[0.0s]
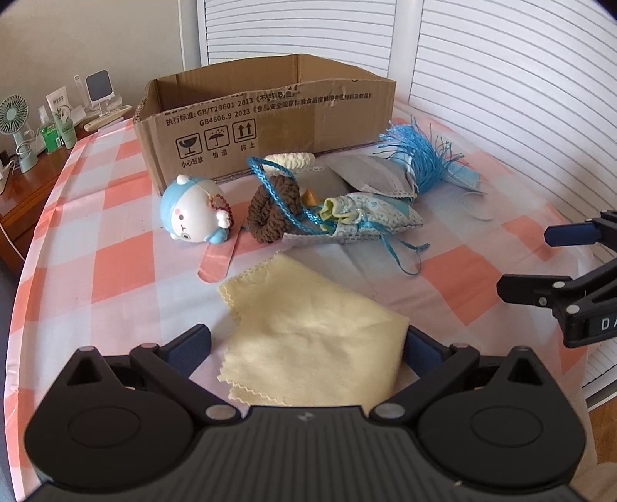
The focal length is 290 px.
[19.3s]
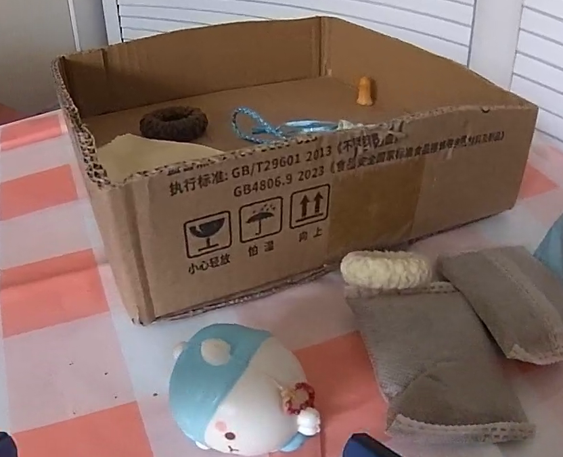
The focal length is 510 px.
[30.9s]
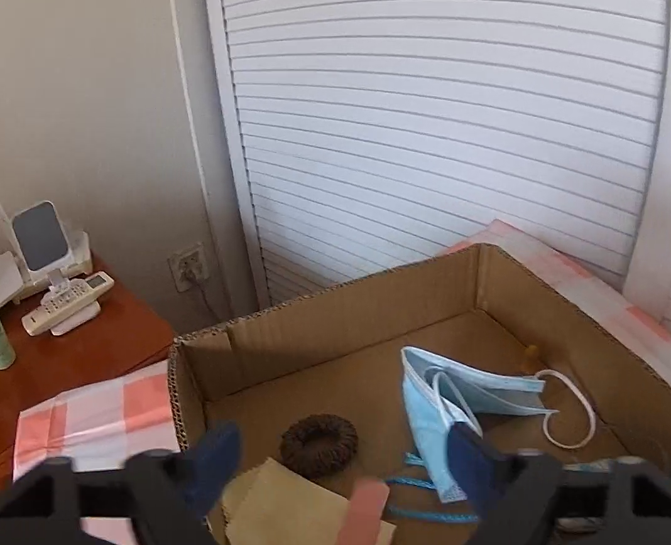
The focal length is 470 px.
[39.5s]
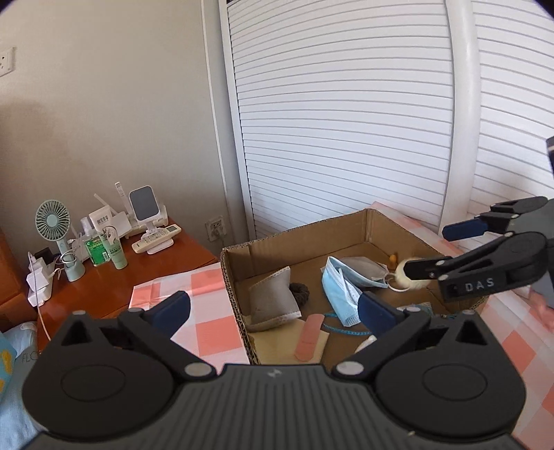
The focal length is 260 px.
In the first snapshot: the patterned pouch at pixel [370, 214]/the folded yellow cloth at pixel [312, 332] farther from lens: the patterned pouch
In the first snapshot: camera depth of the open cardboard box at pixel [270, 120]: 22 centimeters
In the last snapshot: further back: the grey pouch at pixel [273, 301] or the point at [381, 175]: the point at [381, 175]
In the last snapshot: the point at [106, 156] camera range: 64 centimeters
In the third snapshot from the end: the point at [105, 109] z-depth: 39 centimeters
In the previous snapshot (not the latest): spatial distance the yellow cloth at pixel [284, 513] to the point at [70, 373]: 34 centimeters
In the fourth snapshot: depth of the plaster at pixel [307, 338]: 26 centimeters
